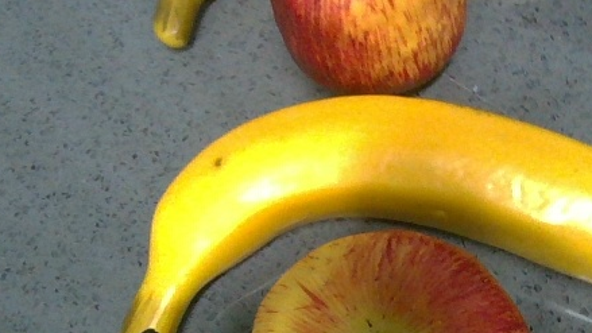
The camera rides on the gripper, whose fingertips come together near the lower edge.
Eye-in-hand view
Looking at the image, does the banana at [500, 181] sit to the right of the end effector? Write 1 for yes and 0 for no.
1
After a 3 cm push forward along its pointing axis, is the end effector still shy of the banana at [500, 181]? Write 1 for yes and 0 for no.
1
